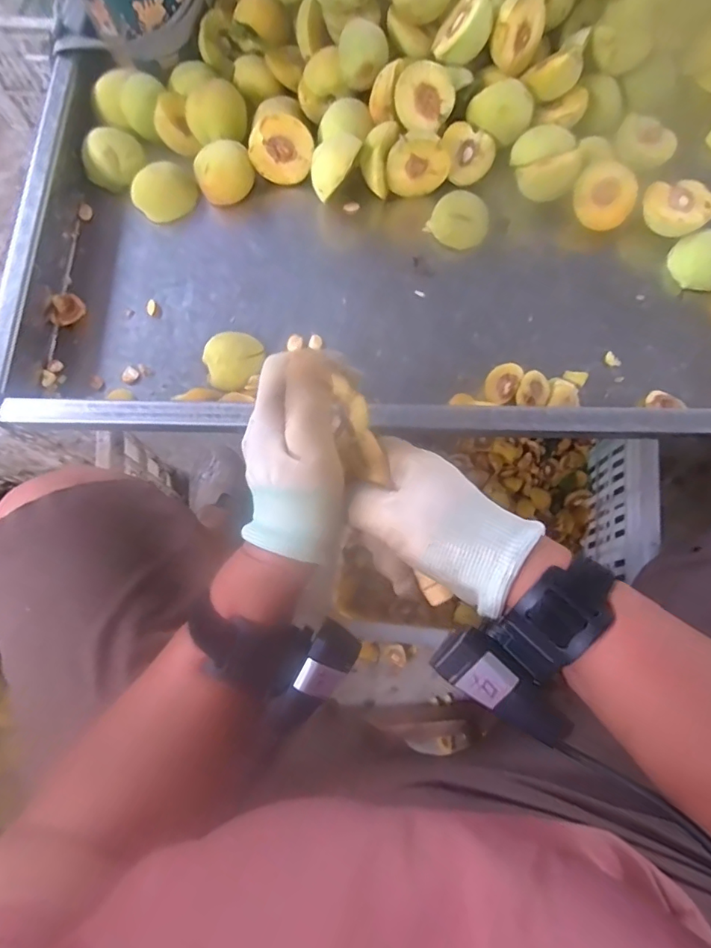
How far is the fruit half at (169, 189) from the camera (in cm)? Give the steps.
Endpoints: (130, 192), (199, 192)
Real size ≈ 7.0 cm
Size in pixels = 199 - 130 = 69 px
Focal length ≈ 520 px
Distance from the camera = focal length × real size / size in pixels = 520 × 7.0 / 69 = 52.8 cm
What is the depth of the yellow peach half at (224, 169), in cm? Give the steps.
Endpoints: (224, 139), (224, 207)
Real size ≈ 6.9 cm
Size in pixels = 207 - 139 = 68 px
Distance from the camera = focal length × real size / size in pixels = 520 × 6.9 / 68 = 52.8 cm
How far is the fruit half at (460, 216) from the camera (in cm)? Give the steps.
Endpoints: (474, 194), (446, 248)
Real size ≈ 6.2 cm
Size in pixels = √((474 - 446)² + (248 - 194)²) = 61 px
Distance from the camera = focal length × real size / size in pixels = 520 × 6.2 / 61 = 52.9 cm
